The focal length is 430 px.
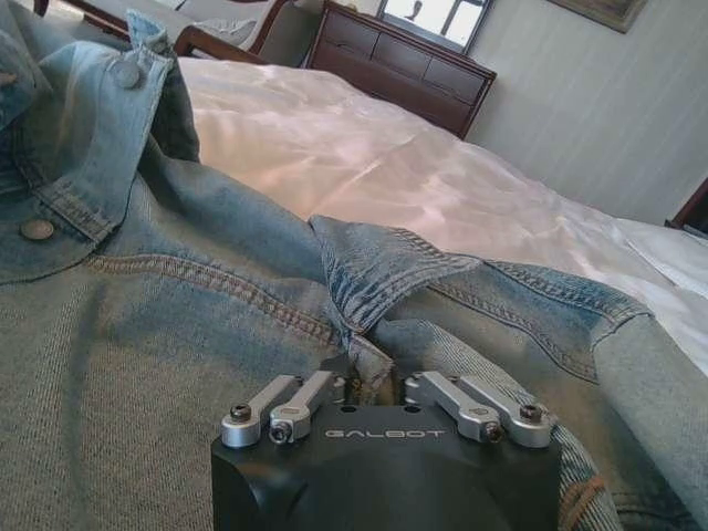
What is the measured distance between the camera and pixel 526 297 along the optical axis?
28.2 cm

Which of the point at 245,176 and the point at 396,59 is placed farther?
the point at 396,59

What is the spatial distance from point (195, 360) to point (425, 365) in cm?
11.6

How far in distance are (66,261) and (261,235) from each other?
0.11 m

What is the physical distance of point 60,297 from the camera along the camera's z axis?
22.4 centimetres

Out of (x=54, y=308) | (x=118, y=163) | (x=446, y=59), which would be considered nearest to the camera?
(x=54, y=308)

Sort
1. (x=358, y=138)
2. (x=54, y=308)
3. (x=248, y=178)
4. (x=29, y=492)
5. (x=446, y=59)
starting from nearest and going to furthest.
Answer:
1. (x=29, y=492)
2. (x=54, y=308)
3. (x=248, y=178)
4. (x=358, y=138)
5. (x=446, y=59)

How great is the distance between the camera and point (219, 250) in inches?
10.81

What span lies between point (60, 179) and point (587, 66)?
334.0 cm

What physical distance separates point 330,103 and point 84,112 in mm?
839

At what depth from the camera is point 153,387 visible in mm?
201

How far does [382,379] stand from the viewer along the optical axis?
0.20 meters

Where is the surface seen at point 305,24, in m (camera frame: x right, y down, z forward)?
(-0.283, -1.596, 2.817)

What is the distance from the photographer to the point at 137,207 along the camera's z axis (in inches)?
10.46

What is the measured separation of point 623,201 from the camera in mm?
3048

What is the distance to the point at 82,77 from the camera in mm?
263

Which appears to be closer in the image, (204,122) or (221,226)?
(221,226)

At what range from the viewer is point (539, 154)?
3092 millimetres

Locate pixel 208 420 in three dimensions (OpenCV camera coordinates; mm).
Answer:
(-65, 70, 198)

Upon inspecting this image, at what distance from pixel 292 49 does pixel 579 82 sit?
1939mm

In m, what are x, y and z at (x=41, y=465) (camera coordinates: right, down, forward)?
(-0.111, 0.071, 0.155)

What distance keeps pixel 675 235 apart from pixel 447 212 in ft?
2.88

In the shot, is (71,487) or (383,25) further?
(383,25)
